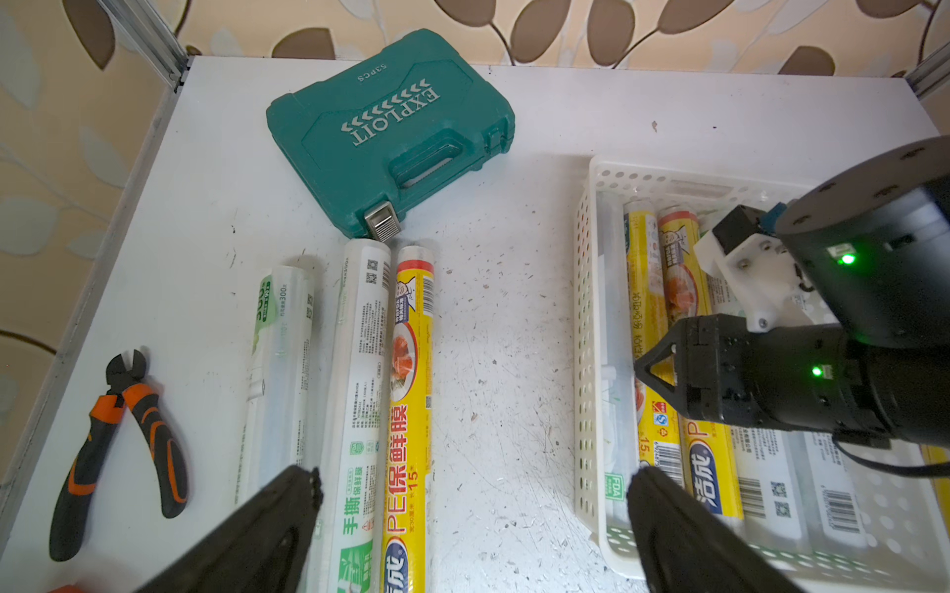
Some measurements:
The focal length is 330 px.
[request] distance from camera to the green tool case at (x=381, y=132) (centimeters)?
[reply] 37.5 centimeters
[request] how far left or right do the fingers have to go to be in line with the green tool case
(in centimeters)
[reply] 10.5 centimeters to the left
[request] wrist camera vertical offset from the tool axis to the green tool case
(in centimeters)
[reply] 7.3 centimeters up
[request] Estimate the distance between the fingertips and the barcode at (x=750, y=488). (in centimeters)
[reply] 31.7 centimeters
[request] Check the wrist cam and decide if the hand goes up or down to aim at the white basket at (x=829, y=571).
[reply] down
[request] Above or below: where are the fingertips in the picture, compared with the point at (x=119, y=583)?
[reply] above
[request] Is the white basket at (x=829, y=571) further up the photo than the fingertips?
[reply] no
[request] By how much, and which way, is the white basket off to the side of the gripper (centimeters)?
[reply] 26.2 centimeters to the right
